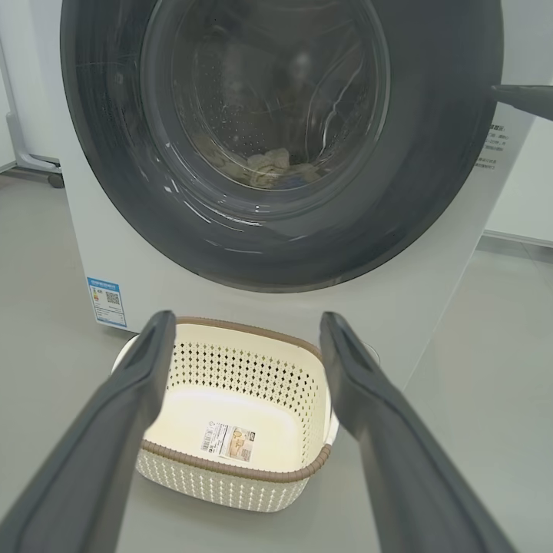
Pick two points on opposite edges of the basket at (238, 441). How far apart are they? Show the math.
Physical size ≈ 23.9 cm
Edges: (220, 504), (270, 331)
Size in the image = √((270 - 220)² + (504 - 331)²) = 180 px
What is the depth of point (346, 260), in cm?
45.4
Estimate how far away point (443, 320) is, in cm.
84.7
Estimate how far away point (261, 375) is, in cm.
61.7
